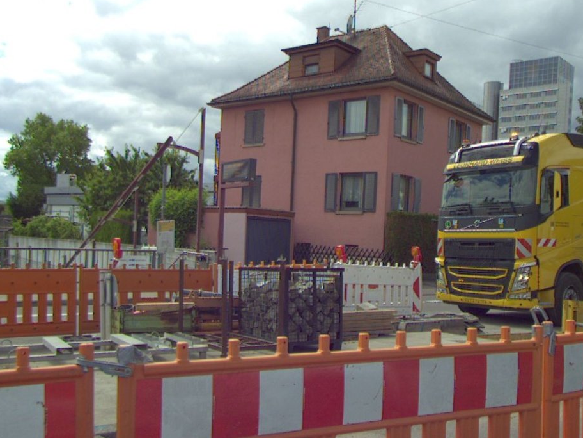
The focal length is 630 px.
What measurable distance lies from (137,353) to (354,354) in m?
2.41

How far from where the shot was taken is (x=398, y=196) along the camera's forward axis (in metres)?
26.3

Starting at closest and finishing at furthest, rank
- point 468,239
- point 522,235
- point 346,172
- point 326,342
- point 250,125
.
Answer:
point 326,342, point 522,235, point 468,239, point 346,172, point 250,125

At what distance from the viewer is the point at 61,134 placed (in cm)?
7900

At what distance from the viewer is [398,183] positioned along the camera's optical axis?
26.2 meters

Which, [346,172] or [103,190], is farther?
[103,190]

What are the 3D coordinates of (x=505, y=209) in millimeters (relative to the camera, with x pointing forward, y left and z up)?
(12289, -4090, 167)

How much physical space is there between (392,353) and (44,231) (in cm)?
4167

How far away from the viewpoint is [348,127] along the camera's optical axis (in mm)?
25833

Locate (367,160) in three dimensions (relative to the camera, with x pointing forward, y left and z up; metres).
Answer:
(24.86, -2.94, 2.18)

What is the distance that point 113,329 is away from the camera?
7.14 m

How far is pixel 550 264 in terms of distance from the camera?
1235 cm

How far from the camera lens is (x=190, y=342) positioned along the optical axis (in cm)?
654

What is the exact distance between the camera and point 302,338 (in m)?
7.45

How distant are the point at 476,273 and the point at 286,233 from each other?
13194mm

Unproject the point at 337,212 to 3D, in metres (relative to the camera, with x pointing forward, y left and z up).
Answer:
(25.62, -1.83, 0.23)

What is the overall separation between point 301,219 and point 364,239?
321cm

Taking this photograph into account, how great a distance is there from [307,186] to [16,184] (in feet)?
190

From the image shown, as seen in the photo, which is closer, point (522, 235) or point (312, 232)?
point (522, 235)

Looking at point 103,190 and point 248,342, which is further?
point 103,190

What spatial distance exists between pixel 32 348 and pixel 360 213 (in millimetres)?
18962

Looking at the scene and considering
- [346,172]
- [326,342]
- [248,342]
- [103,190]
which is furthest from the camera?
[103,190]

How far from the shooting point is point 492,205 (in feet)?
40.7
